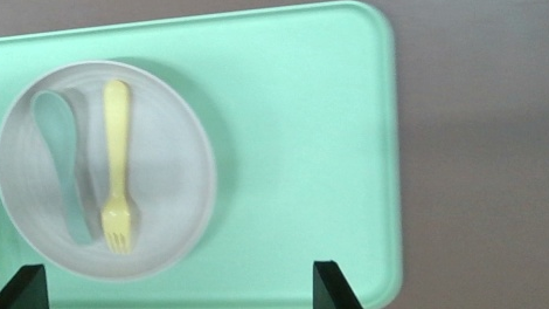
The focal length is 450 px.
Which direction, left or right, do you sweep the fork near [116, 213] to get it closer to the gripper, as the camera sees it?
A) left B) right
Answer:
B) right
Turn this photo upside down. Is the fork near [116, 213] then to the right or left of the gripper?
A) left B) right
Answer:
B) right
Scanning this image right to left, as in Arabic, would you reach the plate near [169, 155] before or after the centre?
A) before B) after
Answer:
B) after
